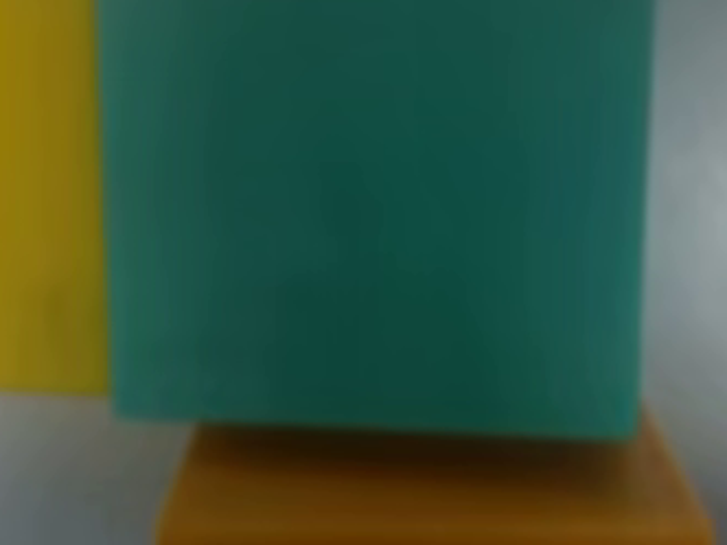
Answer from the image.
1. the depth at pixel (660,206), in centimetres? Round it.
14
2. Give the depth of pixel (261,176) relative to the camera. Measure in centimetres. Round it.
10
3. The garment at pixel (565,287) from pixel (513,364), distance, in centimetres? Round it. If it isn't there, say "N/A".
N/A
